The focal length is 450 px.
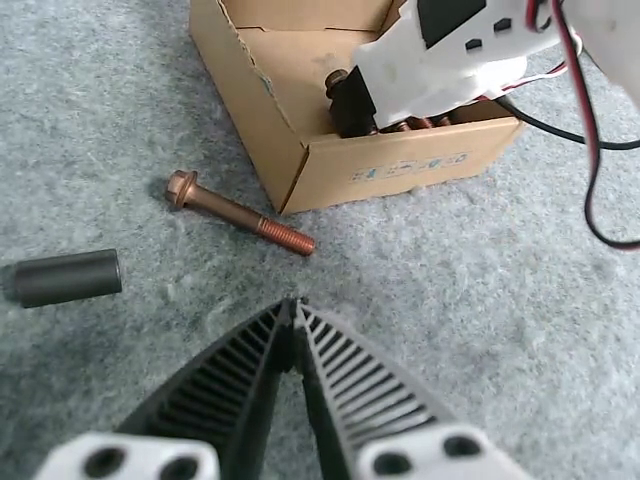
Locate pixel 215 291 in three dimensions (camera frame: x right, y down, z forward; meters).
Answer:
(-0.046, 0.023, 0.198)

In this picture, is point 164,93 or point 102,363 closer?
point 102,363

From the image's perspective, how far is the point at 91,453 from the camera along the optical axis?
70mm

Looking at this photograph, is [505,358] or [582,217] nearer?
[505,358]

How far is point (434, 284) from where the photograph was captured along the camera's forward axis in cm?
23.9

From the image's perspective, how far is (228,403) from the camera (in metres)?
0.088

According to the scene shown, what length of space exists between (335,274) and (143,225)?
0.304 ft

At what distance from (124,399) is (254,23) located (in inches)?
9.71

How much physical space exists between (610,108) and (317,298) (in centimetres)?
37.1

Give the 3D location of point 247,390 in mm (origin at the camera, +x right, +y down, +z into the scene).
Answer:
(-15, 31, 92)

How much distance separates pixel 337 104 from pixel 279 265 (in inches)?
3.91

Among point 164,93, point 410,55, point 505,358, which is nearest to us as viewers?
point 410,55

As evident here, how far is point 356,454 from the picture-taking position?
0.244 ft

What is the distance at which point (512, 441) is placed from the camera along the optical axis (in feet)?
0.667

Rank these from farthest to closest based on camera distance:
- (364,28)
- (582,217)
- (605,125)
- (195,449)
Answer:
(605,125) > (364,28) > (582,217) > (195,449)

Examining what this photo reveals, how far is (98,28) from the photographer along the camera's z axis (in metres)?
0.263

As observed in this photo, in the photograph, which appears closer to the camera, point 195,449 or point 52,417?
point 195,449

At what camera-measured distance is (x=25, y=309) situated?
6.70 inches

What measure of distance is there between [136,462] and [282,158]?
15.8 centimetres

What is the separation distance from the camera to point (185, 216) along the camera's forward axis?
21.4cm

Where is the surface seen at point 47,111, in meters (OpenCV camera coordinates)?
(-0.133, -0.062, 0.221)

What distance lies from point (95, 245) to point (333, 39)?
22.8cm

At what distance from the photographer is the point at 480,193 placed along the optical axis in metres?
0.292
